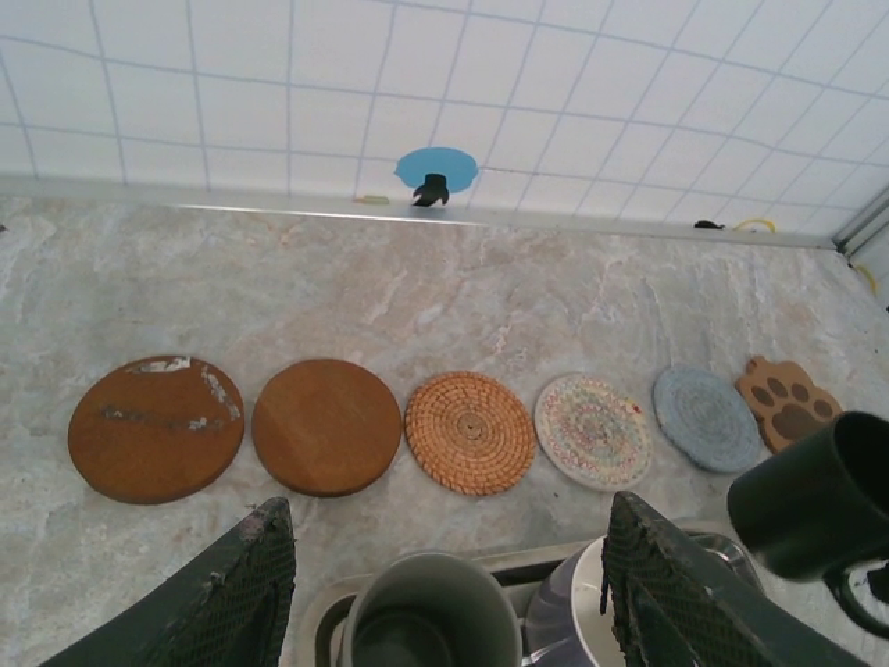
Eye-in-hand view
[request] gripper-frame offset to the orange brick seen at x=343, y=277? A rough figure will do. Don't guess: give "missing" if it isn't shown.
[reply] missing
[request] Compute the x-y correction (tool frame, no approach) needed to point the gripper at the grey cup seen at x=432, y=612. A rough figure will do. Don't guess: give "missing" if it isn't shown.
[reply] 1 centimetre to the left and 23 centimetres down
